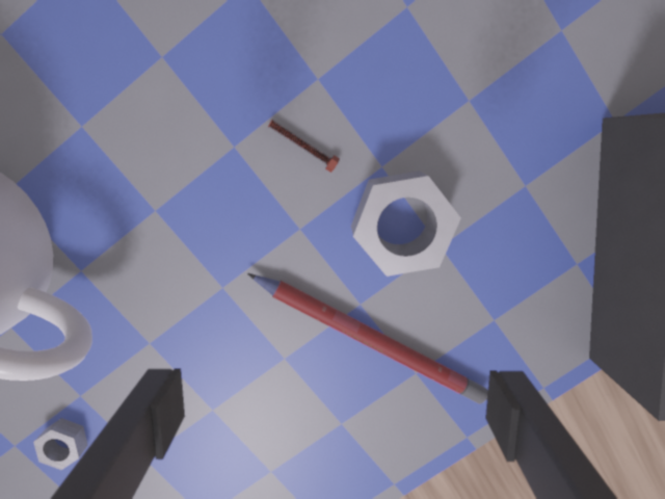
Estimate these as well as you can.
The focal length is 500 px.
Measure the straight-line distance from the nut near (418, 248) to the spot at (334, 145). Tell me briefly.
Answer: Looks like 0.057 m.
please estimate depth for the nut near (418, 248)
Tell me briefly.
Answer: Estimated at 0.211 m.
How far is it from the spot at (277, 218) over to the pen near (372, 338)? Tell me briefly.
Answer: Around 0.069 m, point to point.
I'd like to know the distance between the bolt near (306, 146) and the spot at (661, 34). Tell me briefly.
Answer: Somewhere around 0.153 m.
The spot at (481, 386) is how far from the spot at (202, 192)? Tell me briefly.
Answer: 0.159 m
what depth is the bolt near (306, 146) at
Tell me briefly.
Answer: Roughly 0.209 m.
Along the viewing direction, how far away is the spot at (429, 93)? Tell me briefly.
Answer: About 0.208 m from the camera.
